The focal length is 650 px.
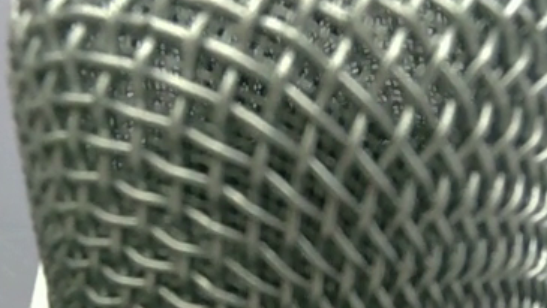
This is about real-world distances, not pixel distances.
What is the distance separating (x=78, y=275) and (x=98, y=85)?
1.7cm

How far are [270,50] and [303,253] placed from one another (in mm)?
16

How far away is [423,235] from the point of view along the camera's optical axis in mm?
52

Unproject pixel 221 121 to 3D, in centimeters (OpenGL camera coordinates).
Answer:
(-0.4, 0.2, -5.0)

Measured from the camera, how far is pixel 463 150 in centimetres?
5.1

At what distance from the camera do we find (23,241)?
700mm

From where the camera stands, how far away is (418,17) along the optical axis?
0.162ft

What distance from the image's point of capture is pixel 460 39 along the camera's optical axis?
0.164 feet

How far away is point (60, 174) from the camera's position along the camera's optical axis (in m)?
0.06

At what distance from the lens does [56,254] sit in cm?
5.9

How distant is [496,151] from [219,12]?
0.081 ft

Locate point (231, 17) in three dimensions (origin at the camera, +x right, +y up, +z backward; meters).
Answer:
(-0.003, 0.010, -0.050)

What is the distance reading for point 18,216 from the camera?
2.265 ft

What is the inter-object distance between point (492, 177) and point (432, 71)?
0.01 m

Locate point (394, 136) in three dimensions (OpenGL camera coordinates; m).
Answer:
(0.009, 0.001, -0.050)

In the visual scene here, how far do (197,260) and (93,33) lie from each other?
20 millimetres

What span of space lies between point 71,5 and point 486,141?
0.04 metres

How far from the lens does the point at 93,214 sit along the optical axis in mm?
55
